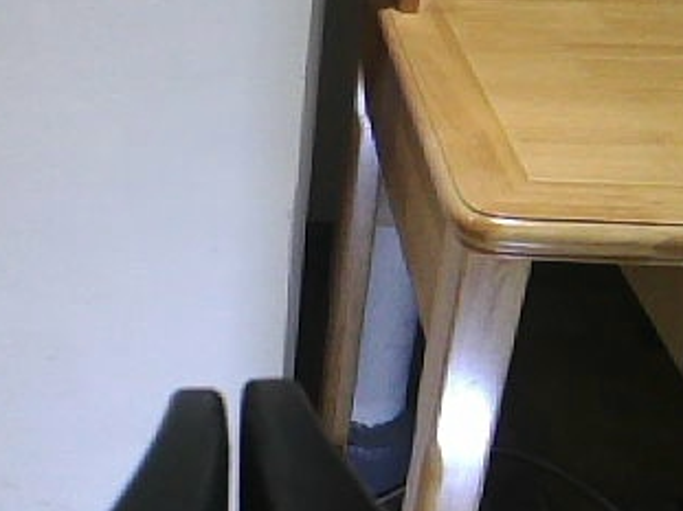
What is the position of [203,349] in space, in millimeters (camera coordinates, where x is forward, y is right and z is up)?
(951, -121, -83)

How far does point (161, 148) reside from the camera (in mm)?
842

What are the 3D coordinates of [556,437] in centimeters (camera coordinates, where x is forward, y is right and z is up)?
(153.8, 28.8, -24.6)

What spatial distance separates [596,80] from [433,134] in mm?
142

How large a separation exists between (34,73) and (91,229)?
14.2 cm

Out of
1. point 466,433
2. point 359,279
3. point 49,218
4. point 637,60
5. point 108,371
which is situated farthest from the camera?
point 359,279

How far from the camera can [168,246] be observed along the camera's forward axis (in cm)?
89.1

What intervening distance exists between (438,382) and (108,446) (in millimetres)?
455

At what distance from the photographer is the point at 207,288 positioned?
0.92m

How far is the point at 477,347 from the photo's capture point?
0.63m

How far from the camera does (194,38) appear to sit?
79.8cm

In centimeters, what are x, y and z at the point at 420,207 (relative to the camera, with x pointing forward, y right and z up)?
(66.0, 4.7, 2.9)

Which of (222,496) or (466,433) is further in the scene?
(466,433)

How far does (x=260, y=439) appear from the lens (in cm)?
10.4

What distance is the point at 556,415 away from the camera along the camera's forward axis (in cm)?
157.7

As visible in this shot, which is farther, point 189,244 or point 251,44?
point 189,244

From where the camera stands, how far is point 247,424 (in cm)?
10.9

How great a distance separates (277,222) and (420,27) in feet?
0.67

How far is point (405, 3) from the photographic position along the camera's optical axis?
81.1 cm

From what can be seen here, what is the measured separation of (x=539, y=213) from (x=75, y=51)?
0.39 meters

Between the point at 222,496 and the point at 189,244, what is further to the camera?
the point at 189,244

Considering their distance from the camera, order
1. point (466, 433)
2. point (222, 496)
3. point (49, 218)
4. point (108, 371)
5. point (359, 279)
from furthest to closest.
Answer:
point (359, 279) > point (108, 371) > point (49, 218) > point (466, 433) > point (222, 496)

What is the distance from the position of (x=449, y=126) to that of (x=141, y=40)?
27.0cm
